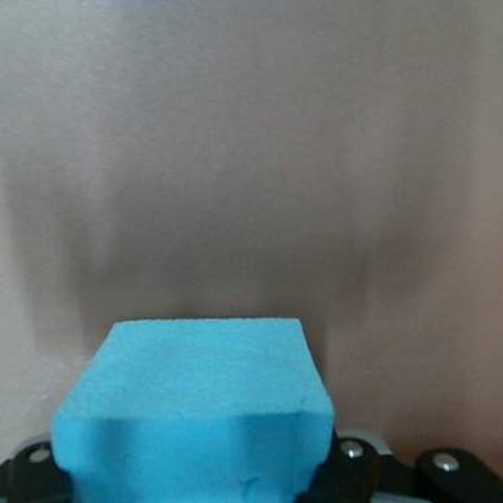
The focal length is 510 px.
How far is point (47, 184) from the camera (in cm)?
15.2
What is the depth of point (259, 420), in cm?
10.0
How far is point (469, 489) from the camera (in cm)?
9.5
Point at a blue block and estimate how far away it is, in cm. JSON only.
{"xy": [196, 420], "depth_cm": 9.9}
